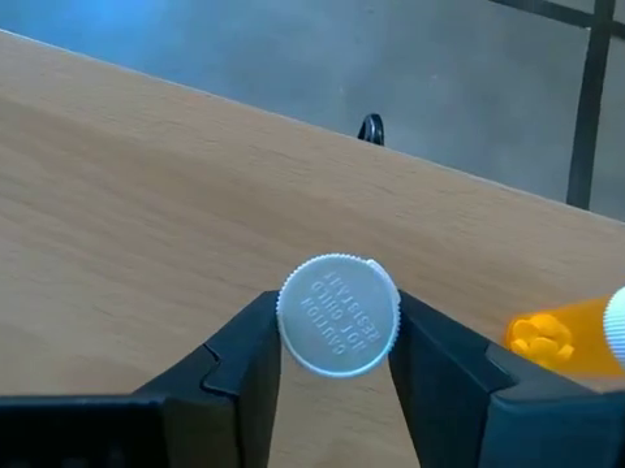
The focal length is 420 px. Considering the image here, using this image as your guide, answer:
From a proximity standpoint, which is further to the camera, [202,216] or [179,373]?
[202,216]

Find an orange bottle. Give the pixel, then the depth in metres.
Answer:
(603,334), 0.113 metres

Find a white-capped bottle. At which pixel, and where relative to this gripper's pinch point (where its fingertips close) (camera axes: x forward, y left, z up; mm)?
[340,316], offset (-17, 1, 1)

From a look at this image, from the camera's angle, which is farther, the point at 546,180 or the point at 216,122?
the point at 546,180

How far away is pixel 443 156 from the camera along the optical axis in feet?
4.332

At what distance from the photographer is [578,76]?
1.477 metres

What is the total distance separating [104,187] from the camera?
0.170 meters

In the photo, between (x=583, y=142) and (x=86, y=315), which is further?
(x=583, y=142)

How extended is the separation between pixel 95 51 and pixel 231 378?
1558 millimetres

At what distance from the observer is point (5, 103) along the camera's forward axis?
0.578 ft

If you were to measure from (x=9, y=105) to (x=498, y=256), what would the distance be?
216mm

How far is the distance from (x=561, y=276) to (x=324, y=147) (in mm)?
111

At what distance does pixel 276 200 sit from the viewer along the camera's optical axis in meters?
0.175

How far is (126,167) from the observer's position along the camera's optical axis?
0.567 feet

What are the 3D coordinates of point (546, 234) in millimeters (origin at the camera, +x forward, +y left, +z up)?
(180, -98, 0)

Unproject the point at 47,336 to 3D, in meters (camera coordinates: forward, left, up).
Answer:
(0.151, 0.098, -0.038)

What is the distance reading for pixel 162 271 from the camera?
0.532 feet

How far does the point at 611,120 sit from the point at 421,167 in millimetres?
1615

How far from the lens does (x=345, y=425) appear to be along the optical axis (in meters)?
0.152
